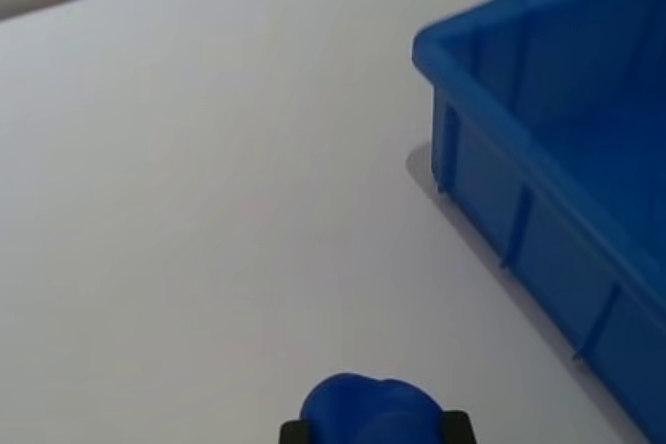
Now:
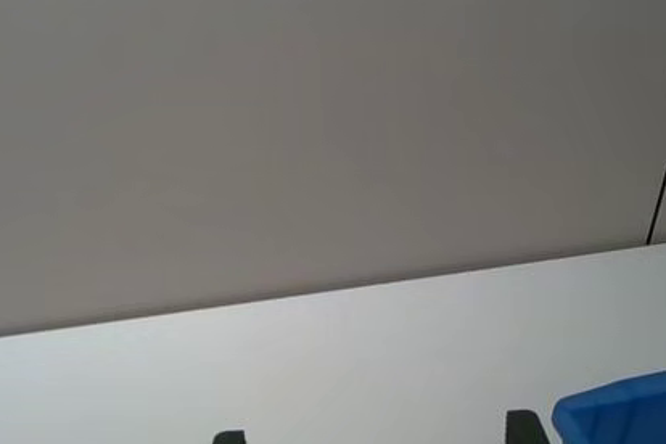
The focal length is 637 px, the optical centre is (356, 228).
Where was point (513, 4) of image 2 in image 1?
out of view
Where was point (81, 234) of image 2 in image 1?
out of view
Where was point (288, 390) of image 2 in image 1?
[63, 119]
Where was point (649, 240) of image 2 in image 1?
out of view
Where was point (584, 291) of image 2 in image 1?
out of view
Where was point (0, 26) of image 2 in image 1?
out of view
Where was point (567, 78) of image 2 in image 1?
out of view
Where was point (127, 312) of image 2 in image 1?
out of view
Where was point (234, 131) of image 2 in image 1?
out of view
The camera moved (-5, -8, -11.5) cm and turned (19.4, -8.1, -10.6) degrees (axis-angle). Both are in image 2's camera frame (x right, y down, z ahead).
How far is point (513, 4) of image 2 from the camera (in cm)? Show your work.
Match in image 1: out of view, so can't triangulate
Depth ~ 47.0 cm
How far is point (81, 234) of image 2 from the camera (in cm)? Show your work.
Match in image 1: out of view, so can't triangulate
Depth ~ 47.8 cm
